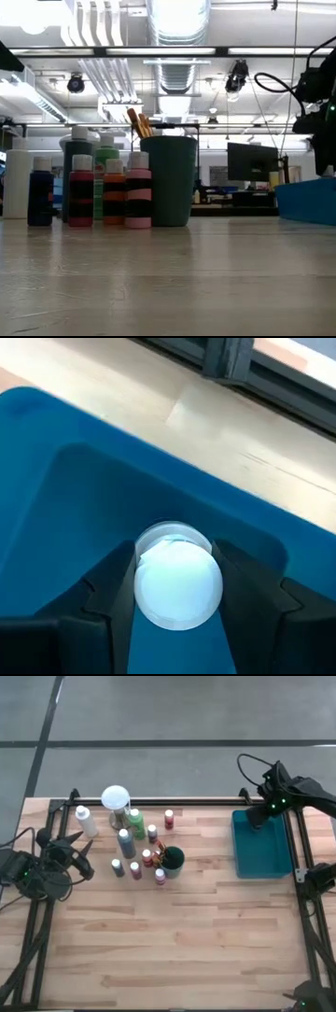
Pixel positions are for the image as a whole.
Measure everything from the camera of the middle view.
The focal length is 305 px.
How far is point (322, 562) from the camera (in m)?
0.178
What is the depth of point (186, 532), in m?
0.105
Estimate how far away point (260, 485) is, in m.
0.192
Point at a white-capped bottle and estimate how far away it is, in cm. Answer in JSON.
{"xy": [178, 585], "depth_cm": 9.0}
